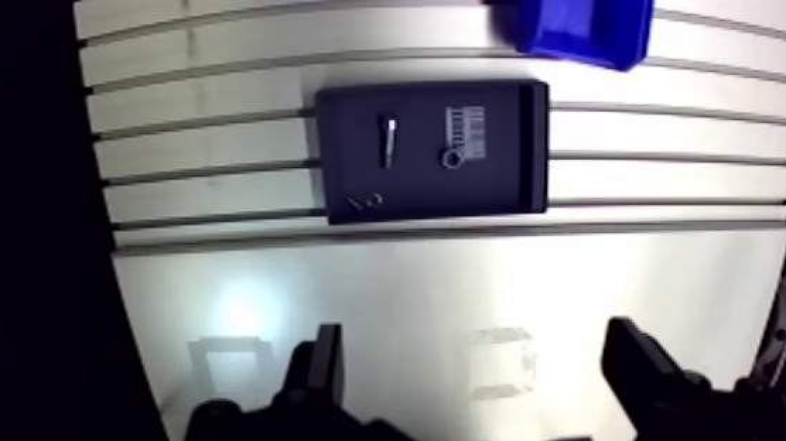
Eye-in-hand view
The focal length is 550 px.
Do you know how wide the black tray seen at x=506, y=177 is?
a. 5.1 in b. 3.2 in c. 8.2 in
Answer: a. 5.1 in
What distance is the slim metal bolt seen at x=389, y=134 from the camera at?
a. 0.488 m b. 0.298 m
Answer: a. 0.488 m
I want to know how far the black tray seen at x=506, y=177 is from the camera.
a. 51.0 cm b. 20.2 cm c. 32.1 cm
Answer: a. 51.0 cm
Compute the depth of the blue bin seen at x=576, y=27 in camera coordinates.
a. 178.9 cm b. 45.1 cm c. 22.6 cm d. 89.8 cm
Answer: b. 45.1 cm
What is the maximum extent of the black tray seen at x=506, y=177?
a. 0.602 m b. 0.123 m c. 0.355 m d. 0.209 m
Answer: d. 0.209 m
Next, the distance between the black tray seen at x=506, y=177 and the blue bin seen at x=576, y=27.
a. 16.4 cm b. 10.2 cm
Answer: a. 16.4 cm
